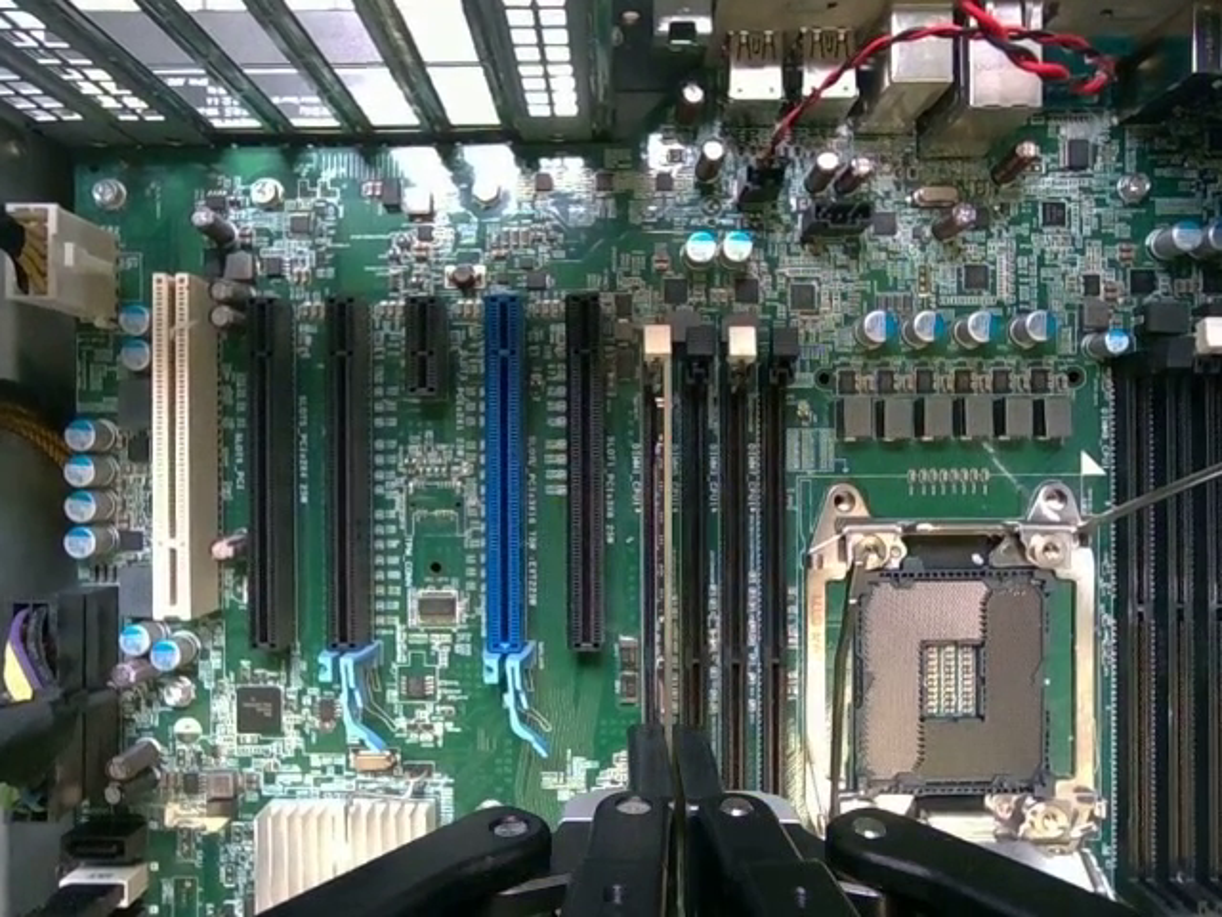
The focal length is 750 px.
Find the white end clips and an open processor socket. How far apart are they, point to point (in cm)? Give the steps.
White end clips: at (659, 341), depth ~ 18.0 cm
Open processor socket: at (955, 669), depth ~ 19.6 cm
Difference in the image plane ~ 11.5 cm
Depth difference = 19.6 - 18.0 = 1.6 cm
Distance = sqrt(difference in the image plane**2 + depth difference**2) = sqrt(11.5**2 + 1.6**2) = 11.6 cm
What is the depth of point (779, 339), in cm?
18.1
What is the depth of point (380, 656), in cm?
19.8
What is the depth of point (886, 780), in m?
0.20
